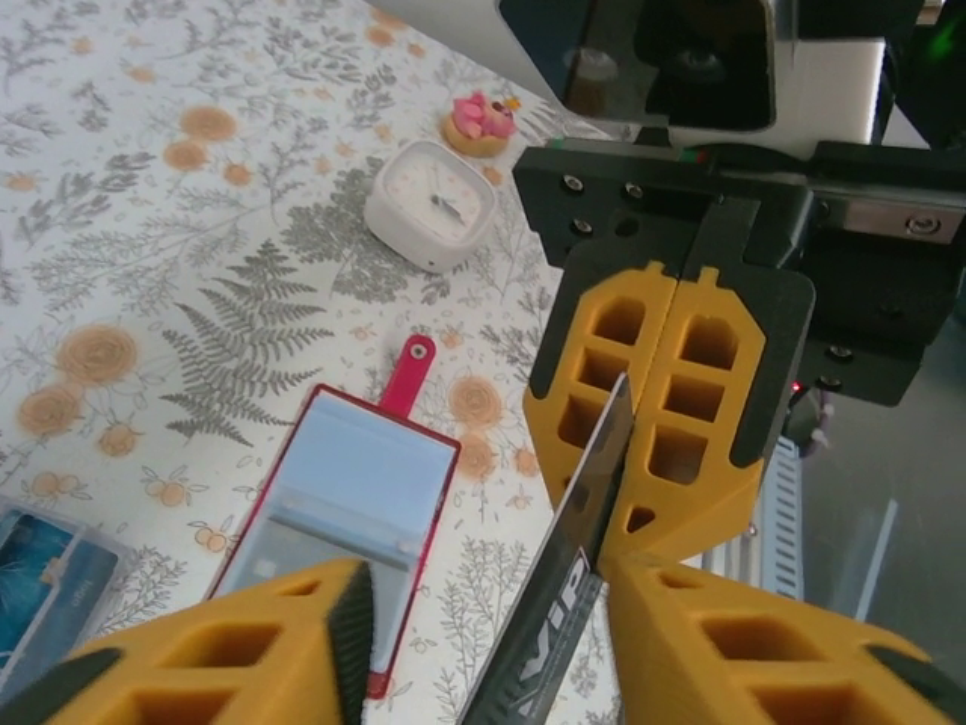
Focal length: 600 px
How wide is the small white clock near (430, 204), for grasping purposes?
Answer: Approximately 9.0cm
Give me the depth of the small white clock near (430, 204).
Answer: Approximately 45.6cm
